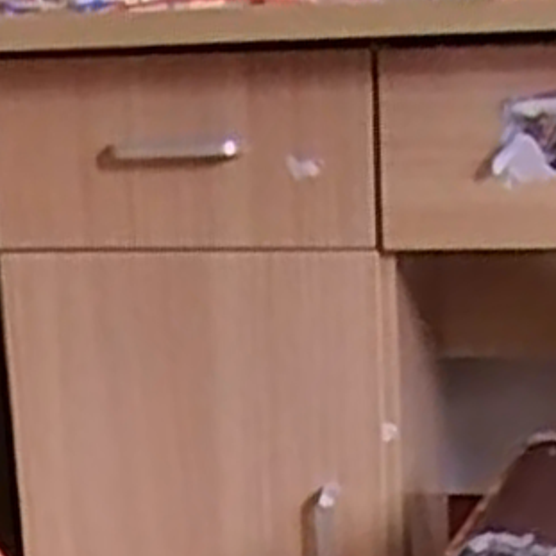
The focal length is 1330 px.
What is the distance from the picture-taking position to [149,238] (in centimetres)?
102.1

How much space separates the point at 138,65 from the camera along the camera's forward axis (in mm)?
1028

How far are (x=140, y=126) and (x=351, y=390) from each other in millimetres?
254

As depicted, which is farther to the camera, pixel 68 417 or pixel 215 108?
pixel 68 417

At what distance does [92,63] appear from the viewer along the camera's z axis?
1045mm

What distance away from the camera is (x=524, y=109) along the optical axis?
945 millimetres

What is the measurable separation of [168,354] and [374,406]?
16.5cm

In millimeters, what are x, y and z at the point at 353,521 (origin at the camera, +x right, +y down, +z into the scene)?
(59, 191, 1031)

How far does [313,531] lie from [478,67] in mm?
378

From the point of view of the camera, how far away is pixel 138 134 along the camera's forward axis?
1002 millimetres

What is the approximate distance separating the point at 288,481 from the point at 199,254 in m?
0.189

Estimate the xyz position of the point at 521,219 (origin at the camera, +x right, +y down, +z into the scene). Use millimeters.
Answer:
(178, -43, 971)

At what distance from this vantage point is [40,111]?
1061 millimetres

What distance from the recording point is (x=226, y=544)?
104.6 centimetres

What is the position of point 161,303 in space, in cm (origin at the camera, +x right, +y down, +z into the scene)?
(-8.9, 2.0, 102.9)

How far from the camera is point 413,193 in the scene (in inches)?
37.97

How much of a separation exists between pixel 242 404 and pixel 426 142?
0.801 ft

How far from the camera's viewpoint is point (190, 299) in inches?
40.01

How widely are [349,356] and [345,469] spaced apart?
9.2 cm

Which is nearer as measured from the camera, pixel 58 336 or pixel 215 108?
pixel 215 108
